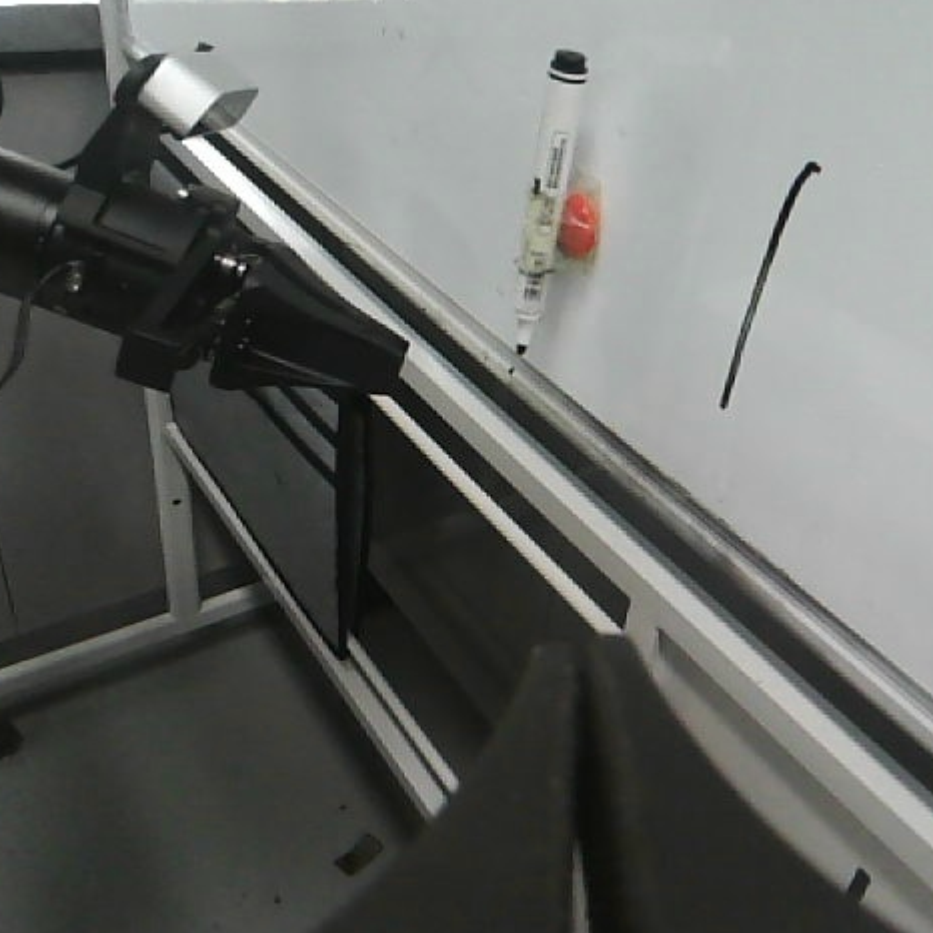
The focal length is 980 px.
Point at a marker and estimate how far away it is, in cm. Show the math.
Location: (567, 77)
Opposite edges: (520, 353), (571, 51)
Span in pixels = sqrt((571 - 520)^2 + (353 - 51)^2) = 306 px
True span: about 13.3 cm
Distance from the camera = focal length * true span / span in pixels = 980 * 13.3 / 306 = 42.6 cm
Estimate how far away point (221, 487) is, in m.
0.983
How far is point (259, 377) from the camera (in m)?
0.405
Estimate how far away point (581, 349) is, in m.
0.449
